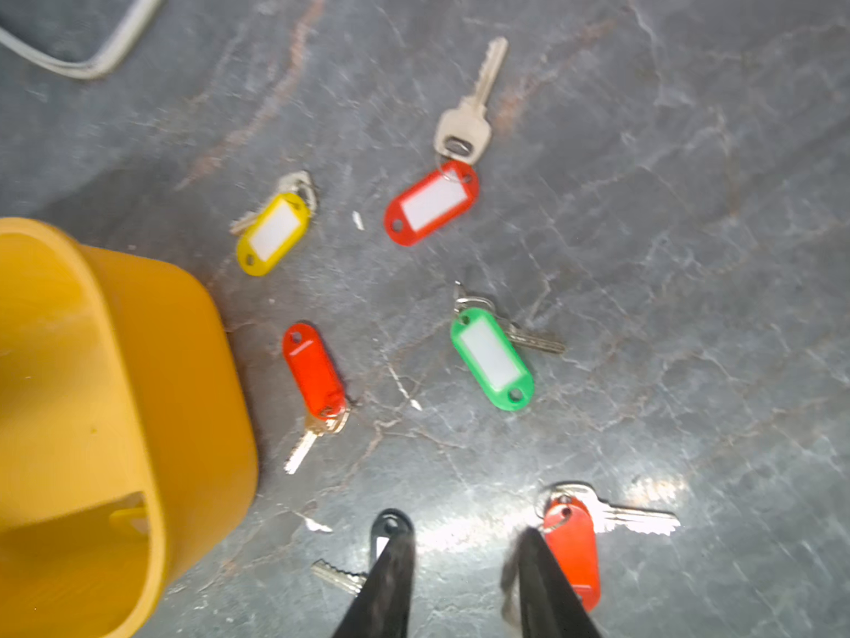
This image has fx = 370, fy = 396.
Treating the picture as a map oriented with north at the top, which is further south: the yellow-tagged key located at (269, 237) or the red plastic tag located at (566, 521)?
the red plastic tag
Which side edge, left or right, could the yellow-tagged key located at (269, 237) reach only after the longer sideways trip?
right
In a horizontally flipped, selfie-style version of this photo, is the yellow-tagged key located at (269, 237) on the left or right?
right
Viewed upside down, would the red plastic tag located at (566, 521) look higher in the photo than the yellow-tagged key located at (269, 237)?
yes
